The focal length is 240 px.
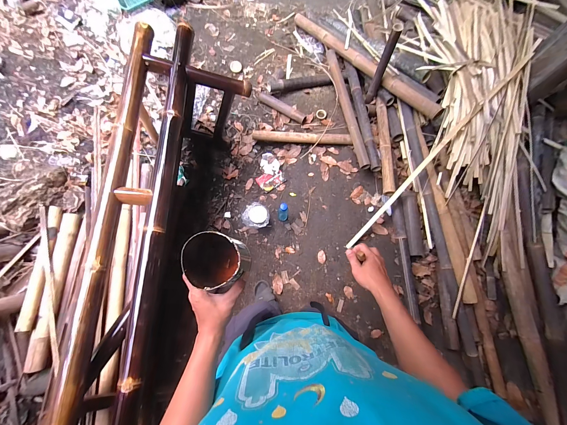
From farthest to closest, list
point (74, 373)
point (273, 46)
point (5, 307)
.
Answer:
point (273, 46) > point (5, 307) > point (74, 373)

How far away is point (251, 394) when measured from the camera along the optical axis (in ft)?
0.944

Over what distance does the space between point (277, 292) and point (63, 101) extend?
6.122 ft

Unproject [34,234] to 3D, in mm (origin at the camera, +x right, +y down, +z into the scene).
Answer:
(-1350, 120, 1323)

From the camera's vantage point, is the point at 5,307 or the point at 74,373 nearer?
the point at 74,373

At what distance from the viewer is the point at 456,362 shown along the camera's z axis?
53.56 inches

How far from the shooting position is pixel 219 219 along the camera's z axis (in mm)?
1566

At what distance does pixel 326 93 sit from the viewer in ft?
6.130

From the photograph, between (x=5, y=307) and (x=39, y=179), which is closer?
(x=5, y=307)

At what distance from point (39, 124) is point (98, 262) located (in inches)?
54.27

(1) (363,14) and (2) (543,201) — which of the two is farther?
(1) (363,14)

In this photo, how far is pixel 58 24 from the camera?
5.628ft

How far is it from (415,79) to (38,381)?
276.8 cm

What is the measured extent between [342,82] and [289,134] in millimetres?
629

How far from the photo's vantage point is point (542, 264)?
53.55 inches

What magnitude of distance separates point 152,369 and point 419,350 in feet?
2.680

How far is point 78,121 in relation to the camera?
5.256ft

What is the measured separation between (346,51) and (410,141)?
828mm

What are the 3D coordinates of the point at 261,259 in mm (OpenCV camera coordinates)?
(-138, 292, 1518)

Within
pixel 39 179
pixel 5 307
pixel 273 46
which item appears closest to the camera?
pixel 5 307

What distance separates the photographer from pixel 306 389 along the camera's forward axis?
27.1 centimetres

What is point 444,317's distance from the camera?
55.94 inches

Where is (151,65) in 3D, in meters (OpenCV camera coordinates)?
(-0.570, -0.639, 1.056)
